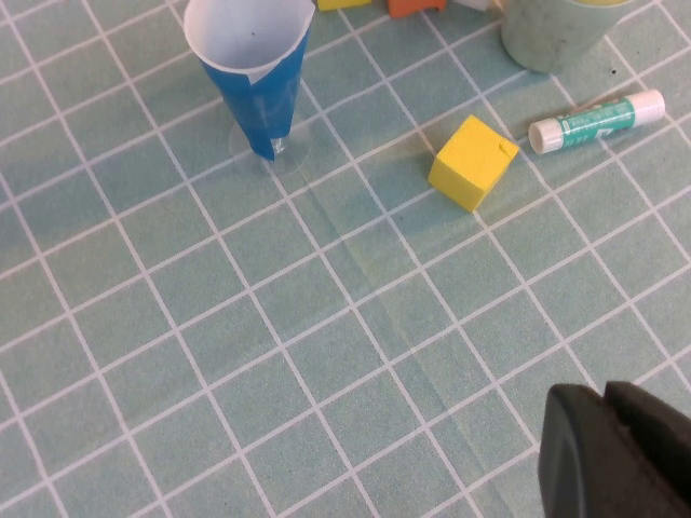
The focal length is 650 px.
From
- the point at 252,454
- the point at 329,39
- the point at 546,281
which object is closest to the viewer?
the point at 252,454

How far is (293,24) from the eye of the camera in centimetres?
31.8

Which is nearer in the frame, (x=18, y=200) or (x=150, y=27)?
(x=18, y=200)

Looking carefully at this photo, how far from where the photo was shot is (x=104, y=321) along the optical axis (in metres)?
0.39

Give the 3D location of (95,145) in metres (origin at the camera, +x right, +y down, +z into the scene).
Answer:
(-0.159, -0.077, 0.420)

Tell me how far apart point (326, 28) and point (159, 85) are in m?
0.12

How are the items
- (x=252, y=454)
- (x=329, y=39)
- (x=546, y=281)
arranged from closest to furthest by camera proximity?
(x=252, y=454), (x=546, y=281), (x=329, y=39)

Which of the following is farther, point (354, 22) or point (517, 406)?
point (354, 22)

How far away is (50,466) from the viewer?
1.190ft

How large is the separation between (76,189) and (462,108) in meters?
0.25

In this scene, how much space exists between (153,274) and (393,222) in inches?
5.82

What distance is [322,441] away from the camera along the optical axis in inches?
14.44

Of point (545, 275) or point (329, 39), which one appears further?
point (329, 39)

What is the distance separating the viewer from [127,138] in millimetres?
421

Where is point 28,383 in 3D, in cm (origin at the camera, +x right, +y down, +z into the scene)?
(-18.1, 6.7, 37.6)

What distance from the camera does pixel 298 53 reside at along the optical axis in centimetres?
30.9

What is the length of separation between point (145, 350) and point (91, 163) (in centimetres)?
12.6

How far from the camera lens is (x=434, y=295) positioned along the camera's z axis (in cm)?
39.1

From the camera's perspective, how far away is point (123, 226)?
40.4 cm

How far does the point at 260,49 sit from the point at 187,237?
125 millimetres

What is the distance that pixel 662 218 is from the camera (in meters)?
0.41

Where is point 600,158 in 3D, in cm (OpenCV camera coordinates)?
(15.9, -6.8, 41.6)

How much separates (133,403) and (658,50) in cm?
39.9
